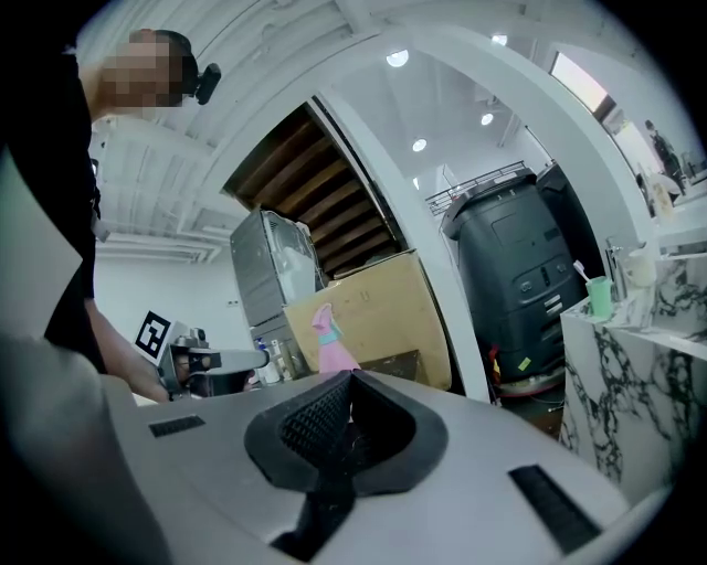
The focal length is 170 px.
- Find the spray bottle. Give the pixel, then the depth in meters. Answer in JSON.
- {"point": [330, 344], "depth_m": 0.3}
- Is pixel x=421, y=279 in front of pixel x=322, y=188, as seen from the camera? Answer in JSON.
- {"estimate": true}
